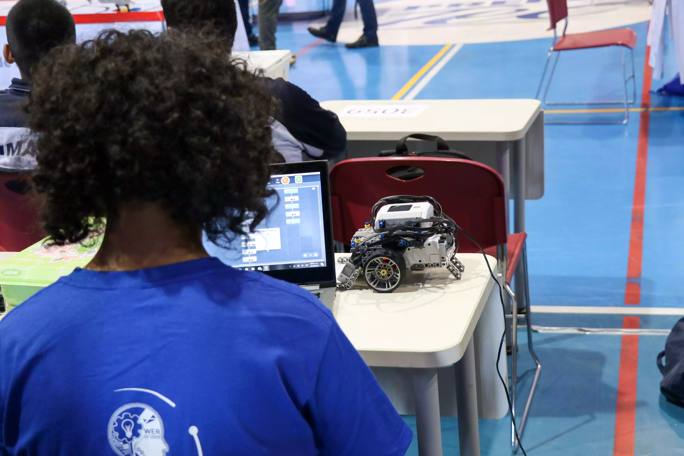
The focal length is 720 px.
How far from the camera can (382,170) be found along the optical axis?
2.12 metres

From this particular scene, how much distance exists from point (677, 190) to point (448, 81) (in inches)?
125

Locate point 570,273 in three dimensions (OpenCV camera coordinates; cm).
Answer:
(103, 20, 327)

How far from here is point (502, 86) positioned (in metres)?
6.43

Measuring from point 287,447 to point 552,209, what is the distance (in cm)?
341

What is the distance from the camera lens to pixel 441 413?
205 centimetres

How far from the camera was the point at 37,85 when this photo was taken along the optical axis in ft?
2.56

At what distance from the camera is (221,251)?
1.59 m

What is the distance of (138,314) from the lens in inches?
29.4

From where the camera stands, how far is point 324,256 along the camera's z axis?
1606 millimetres

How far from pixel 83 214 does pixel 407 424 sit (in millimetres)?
493

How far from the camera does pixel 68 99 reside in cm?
73

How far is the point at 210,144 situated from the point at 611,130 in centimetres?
494

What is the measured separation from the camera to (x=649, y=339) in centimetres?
271

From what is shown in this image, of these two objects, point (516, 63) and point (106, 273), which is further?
point (516, 63)

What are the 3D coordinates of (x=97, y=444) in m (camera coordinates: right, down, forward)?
(-0.26, 0.23, 0.76)

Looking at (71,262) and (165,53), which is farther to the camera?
(71,262)

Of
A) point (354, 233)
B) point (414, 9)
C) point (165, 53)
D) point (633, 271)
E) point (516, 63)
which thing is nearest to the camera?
point (165, 53)

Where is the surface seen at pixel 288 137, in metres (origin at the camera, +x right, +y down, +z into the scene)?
(-0.18, -0.31, 2.48)

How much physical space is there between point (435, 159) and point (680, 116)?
162 inches

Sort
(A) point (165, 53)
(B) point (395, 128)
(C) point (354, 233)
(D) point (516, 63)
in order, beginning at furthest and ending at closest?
1. (D) point (516, 63)
2. (B) point (395, 128)
3. (C) point (354, 233)
4. (A) point (165, 53)

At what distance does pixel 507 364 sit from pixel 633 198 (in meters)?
1.78
